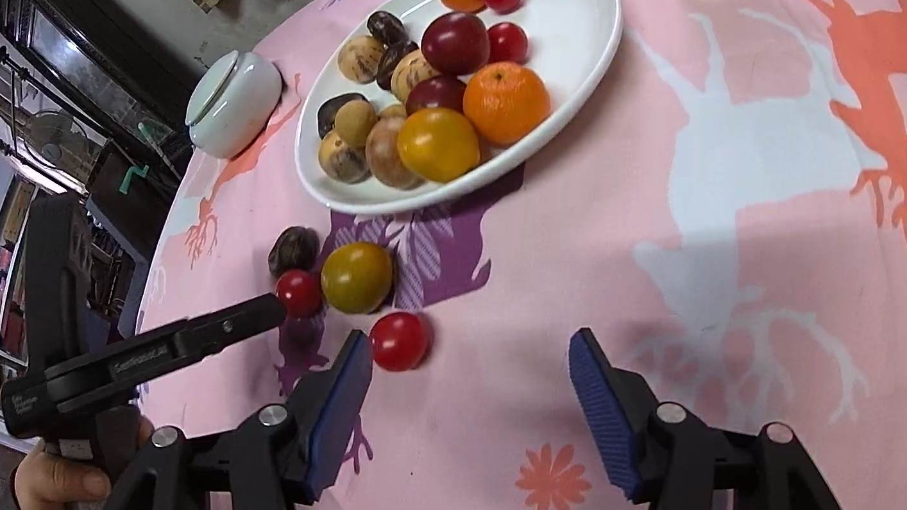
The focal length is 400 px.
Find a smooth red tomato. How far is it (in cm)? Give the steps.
Location: (398, 337)
Edges: (395, 312), (404, 370)
Apparent size = √((404 − 395)² + (370 − 312)²) = 59 px
True size ≈ 2.9 cm
Distance from the camera = focal length × true size / apparent size = 400 × 2.9 / 59 = 19.7 cm
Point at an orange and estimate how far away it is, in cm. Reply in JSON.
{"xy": [504, 97], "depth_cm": 18.3}
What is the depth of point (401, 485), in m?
0.17
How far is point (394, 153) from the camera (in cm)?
20.5
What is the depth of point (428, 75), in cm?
23.0
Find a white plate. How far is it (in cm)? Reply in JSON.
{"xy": [568, 13], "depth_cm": 23.2}
